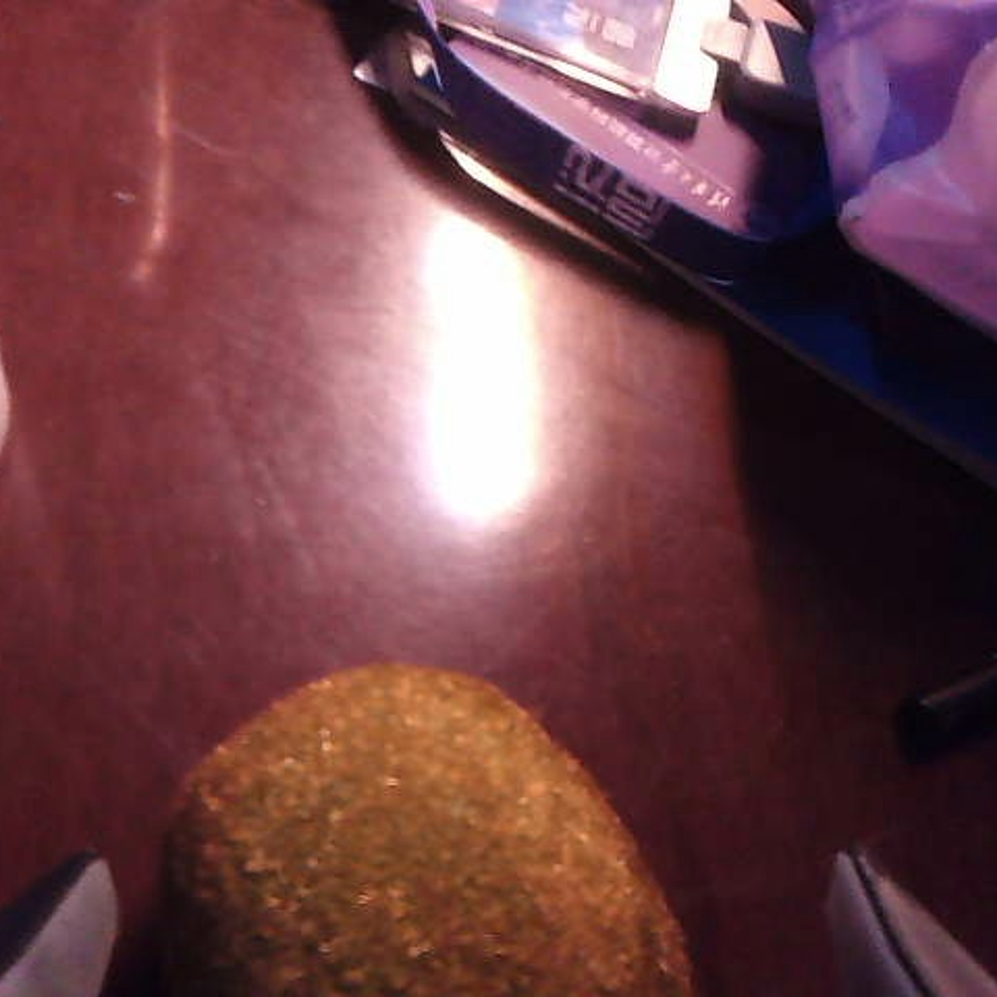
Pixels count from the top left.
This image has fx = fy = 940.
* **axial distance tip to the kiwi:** 0.6 cm
